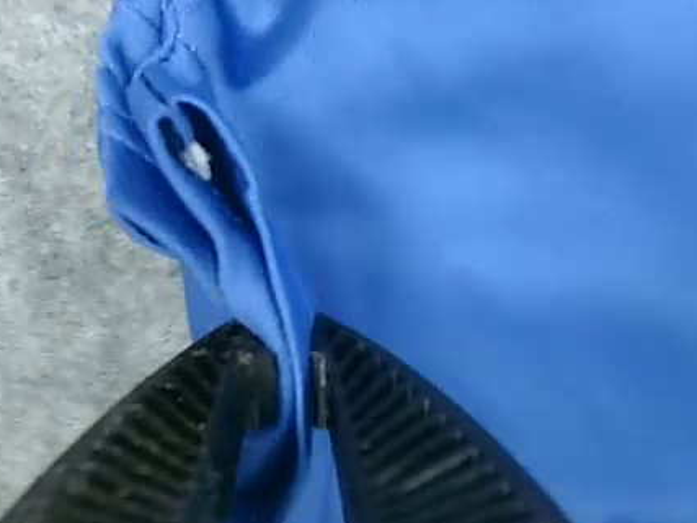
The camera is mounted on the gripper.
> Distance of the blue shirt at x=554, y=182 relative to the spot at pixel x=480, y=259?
Approx. 22 mm
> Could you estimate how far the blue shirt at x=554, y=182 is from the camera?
Approx. 147 mm
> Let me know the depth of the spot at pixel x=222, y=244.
Approx. 133 mm
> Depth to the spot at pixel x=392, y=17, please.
Approx. 135 mm
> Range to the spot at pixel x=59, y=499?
Approx. 88 mm
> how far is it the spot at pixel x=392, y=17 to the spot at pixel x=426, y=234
Approx. 44 mm
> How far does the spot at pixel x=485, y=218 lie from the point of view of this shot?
Approx. 151 mm
